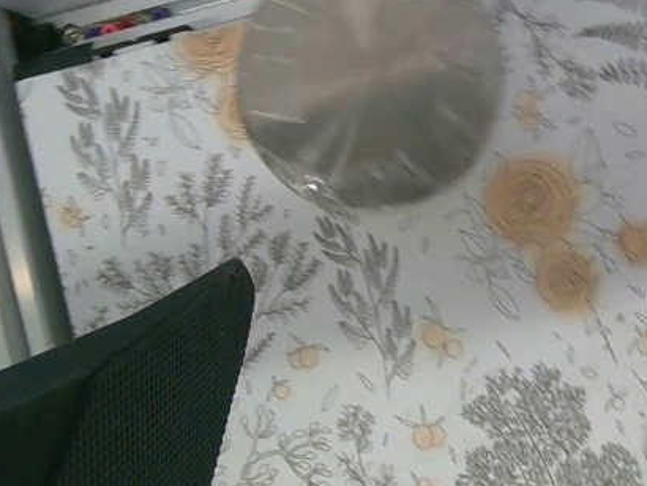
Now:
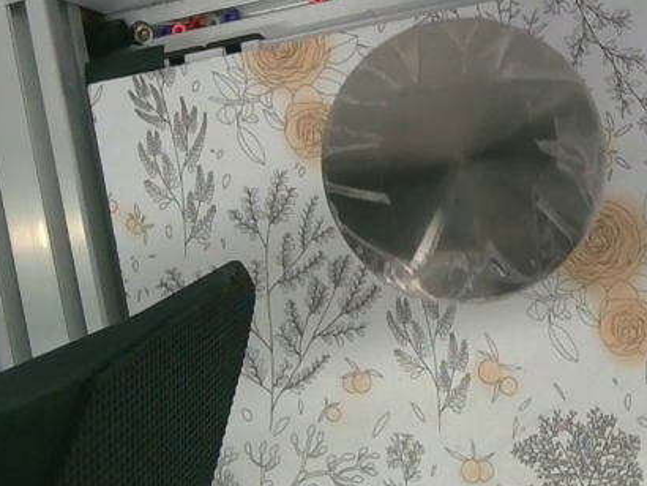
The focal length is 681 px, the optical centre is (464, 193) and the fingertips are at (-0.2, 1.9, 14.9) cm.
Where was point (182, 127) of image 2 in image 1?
[114, 117]
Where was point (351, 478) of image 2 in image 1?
[303, 455]
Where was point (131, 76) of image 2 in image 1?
[60, 71]
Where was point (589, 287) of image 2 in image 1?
[524, 245]
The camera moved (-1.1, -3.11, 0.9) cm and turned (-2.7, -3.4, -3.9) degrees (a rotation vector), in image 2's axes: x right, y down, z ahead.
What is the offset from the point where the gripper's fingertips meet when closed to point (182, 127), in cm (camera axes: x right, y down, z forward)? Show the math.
In image 1: (114, 117)
Lens distortion: small
With the camera's turn undone = (114, 117) rotated by (2.7, 3.4, 3.9) degrees = (168, 65)
Shift in y = 65 - 127 = -62 px
Pixels from centre = 65 - 193 = -128 px
Depth = (focal length · move down - pixels from centre · move ahead) / shift = (681 · (-3.11) - (-128) · 0.9) / (-62) = (-2117.91 - (-115.2)) / (-62) = -2002.71 / (-62) = 32.3 cm
Right of the camera = (x - centre x) · depth / focal length = (182 - 464) · 32.3 / 681 = -13.4 cm
Down from the camera = (y - centre y) · depth / focal length = (127 - 193) · 32.3 / 681 = -3.1 cm
From the fingertips = (right, down, depth) - fingertips = (-13.4, -3.1, 32.3) - (-0.2, 1.9, 14.9) = (-13.2, -5.0, 17.4) cm
Would closing now pinch that exact spot? no
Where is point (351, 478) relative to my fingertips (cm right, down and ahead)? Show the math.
In image 1: (303, 455)
Lens distortion: small
With the camera's turn undone = (303, 455) rotated by (2.7, 3.4, 3.9) degrees = (332, 406)
Shift in y = 406 - 478 = -72 px
Pixels from centre = 406 - 193 = 213 px
Depth = (focal length · move down - pixels from centre · move ahead) / shift = (681 · (-3.11) - 213 · 0.9) / (-72) = (-2117.91 - 191.7) / (-72) = -2309.61 / (-72) = 32.1 cm
Right of the camera = (x - centre x) · depth / focal length = (351 - 464) · 32.1 / 681 = -5.3 cm
Down from the camera = (y - centre y) · depth / focal length = (478 - 193) · 32.1 / 681 = 13.4 cm
From the fingertips = (right, down, depth) - fingertips = (-5.3, 13.4, 32.1) - (-0.2, 1.9, 14.9) = (-5.1, 11.5, 17.2) cm
Would closing now pinch that exact spot? no
